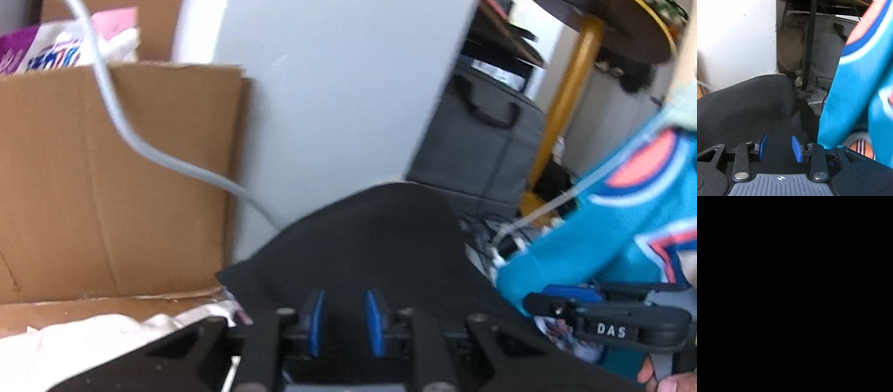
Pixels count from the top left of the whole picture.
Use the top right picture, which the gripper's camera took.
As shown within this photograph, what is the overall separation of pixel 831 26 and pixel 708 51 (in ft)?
1.302

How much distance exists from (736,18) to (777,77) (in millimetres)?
162

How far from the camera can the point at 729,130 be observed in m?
0.176

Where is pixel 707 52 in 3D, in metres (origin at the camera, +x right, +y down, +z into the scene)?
(-0.196, -0.110, 0.244)

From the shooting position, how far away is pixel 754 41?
259mm

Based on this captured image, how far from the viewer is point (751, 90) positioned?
0.245m

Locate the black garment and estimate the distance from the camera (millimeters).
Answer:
(740, 106), 215 millimeters

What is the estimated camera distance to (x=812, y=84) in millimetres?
487

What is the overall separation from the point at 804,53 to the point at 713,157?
1.440 ft

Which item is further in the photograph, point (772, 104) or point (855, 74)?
point (772, 104)

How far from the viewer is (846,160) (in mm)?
69

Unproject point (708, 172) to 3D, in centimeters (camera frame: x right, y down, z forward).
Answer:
(-4.3, 3.7, 4.8)

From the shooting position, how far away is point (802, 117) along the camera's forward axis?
22.5 centimetres

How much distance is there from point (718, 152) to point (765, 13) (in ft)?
0.866

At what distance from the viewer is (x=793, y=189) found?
4.7cm

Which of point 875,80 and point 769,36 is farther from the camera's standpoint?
point 769,36

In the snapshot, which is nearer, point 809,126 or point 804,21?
point 809,126

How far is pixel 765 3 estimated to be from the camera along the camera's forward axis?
21.6cm
